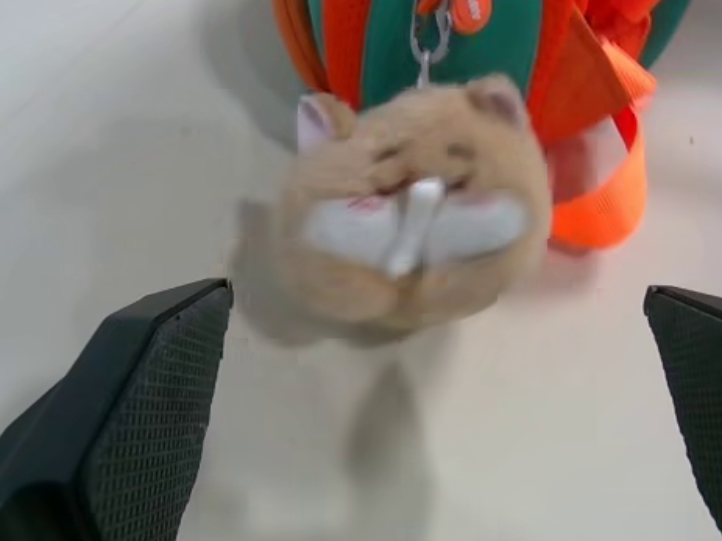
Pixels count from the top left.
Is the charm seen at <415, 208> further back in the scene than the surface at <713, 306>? Yes
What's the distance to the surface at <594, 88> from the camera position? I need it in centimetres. 18.4 centimetres
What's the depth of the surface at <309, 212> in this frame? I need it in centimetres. 14.1 centimetres
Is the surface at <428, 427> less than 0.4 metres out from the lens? Yes
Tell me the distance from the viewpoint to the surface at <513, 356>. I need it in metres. 0.201 metres
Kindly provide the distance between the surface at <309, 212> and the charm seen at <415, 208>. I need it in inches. 1.0 inches
